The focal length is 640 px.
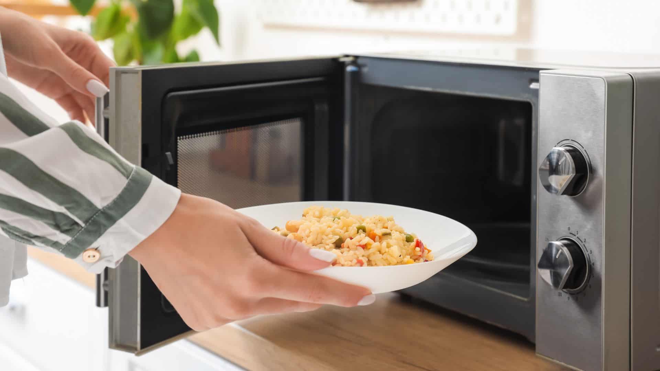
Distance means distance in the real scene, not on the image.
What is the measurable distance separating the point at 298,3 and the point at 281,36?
12 cm

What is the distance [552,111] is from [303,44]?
3.74ft

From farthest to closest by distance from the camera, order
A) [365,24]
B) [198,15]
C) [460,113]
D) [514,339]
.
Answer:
1. [198,15]
2. [365,24]
3. [460,113]
4. [514,339]

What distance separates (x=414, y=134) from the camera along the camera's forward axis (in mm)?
935

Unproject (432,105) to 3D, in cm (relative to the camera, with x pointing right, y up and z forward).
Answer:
(15, 12, 94)

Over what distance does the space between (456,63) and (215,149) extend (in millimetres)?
308

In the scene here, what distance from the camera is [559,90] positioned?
2.06 feet

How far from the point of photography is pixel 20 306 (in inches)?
38.0

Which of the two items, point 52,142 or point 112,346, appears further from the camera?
point 112,346

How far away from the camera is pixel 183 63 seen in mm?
719

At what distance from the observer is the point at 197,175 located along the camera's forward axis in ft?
2.51

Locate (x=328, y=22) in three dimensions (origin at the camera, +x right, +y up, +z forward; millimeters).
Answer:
(-3, 414, 1613)

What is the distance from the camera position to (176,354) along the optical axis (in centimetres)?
78

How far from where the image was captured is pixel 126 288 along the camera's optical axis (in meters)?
0.70

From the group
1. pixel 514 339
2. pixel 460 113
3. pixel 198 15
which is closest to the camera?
pixel 514 339

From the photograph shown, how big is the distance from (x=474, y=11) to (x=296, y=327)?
779 mm

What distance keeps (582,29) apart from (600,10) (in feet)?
0.15

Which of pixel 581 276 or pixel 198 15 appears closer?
pixel 581 276

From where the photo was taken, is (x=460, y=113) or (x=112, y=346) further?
(x=460, y=113)

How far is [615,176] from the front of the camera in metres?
0.59

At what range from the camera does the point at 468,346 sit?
753 millimetres

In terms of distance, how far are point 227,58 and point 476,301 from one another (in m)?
1.45

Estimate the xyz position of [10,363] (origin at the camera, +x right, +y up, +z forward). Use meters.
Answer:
(-0.46, -0.26, 0.92)
